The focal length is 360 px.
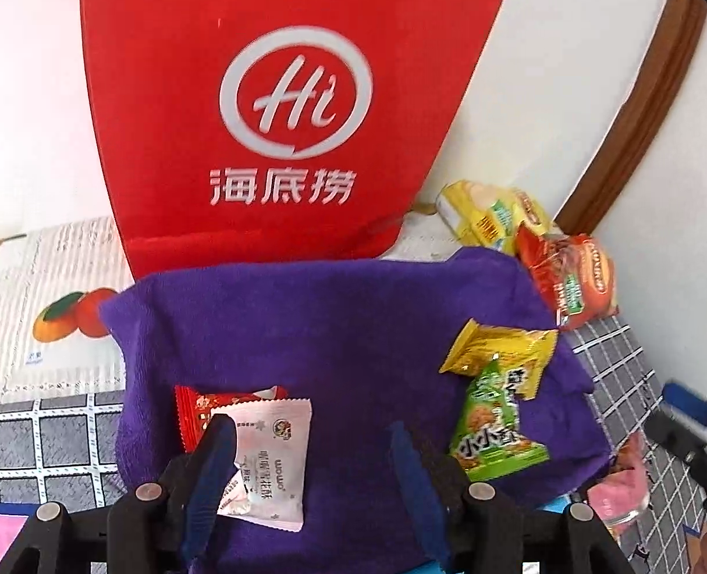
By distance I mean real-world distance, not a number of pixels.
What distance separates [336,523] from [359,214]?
214 millimetres

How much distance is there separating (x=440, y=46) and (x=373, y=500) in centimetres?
27.8

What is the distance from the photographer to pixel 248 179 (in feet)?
0.699

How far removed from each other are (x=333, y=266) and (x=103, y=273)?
0.194m

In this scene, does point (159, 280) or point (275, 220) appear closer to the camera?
point (159, 280)

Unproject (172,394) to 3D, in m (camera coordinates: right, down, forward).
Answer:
(-0.106, 0.061, 0.184)

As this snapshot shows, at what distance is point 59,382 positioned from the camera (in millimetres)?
178

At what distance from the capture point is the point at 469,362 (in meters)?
0.262

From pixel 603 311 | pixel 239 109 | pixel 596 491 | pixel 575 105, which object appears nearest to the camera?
pixel 239 109

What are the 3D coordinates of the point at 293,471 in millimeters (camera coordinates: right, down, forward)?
(-30, 95, 165)

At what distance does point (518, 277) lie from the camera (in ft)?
1.069

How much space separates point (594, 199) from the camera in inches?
21.49

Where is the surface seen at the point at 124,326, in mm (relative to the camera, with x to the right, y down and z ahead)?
(-144, 22, 192)

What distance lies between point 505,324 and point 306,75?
0.886 ft

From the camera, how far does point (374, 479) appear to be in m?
0.201

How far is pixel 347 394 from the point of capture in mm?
236

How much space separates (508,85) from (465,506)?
1.452ft

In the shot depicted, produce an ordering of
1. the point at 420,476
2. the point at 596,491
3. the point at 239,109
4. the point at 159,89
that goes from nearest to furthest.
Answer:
the point at 420,476
the point at 159,89
the point at 239,109
the point at 596,491

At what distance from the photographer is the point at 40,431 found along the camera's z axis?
148mm

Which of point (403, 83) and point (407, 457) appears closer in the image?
point (407, 457)

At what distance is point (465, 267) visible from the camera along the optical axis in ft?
1.043

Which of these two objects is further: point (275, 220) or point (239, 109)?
point (275, 220)

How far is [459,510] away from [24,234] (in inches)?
16.10
